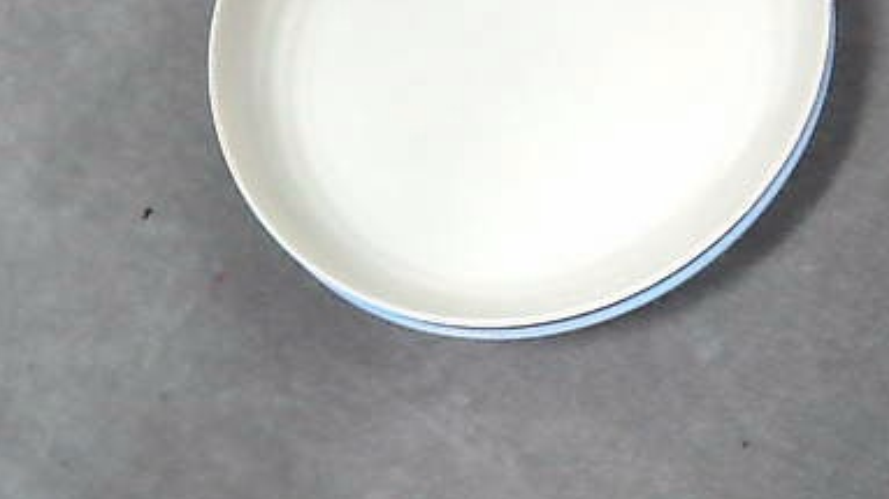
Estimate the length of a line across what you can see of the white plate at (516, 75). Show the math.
True span ≈ 20.2 cm
Opposite edges: (212, 89), (822, 89)
Apparent span = 822 - 212 = 610 px
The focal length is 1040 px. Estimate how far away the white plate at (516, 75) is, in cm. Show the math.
Depth = focal length × true span / apparent span = 1040 × 20.2 / 610 = 34.4 cm
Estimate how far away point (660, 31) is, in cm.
35.4
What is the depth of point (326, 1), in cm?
39.1
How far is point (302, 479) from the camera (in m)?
0.35
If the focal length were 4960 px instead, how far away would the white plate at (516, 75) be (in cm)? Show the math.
Depth = focal length × true span / apparent span = 4960 × 20.2 / 610 = 164.2 cm
